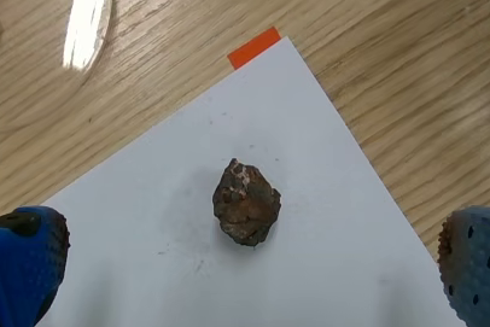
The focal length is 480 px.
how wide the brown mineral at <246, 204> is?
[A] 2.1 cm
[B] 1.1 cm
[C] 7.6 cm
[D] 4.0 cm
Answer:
[A]
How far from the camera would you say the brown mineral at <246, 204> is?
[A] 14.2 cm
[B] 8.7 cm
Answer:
[A]
